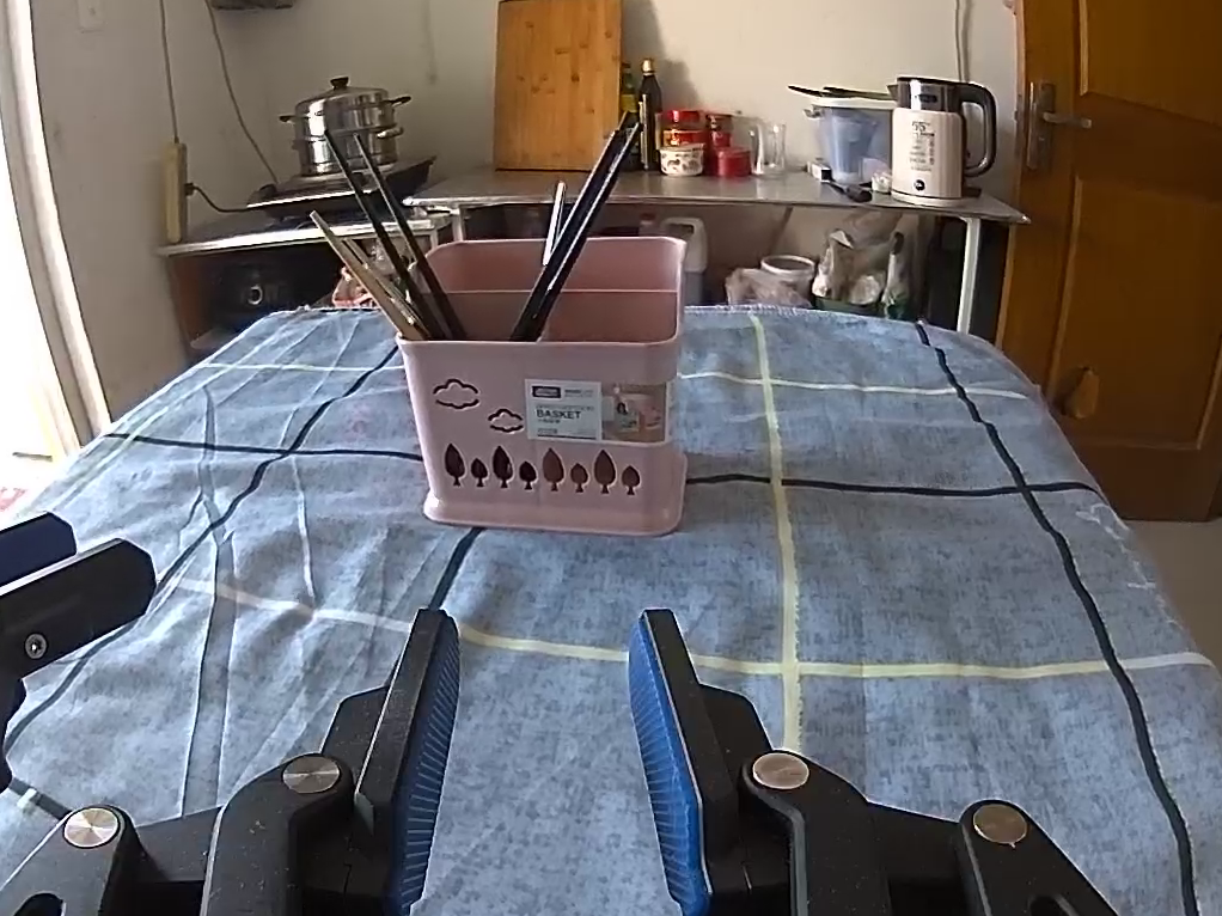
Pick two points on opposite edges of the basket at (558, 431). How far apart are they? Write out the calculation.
Real span ≈ 13.9 cm
Opposite edges: (409, 387), (672, 386)
Span in the image = sqrt((672 - 409)^2 + (387 - 386)^2) = 263 px
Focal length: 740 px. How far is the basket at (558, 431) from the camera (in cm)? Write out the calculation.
Depth = focal length * real span / span in the image = 740 * 13.9 / 263 = 39.1 cm
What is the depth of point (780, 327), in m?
0.645
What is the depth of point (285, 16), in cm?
168.0
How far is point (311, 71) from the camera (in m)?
1.748
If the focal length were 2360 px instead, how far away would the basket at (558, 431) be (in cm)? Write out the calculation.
Depth = focal length * real span / span in the image = 2360 * 13.9 / 263 = 124.7 cm
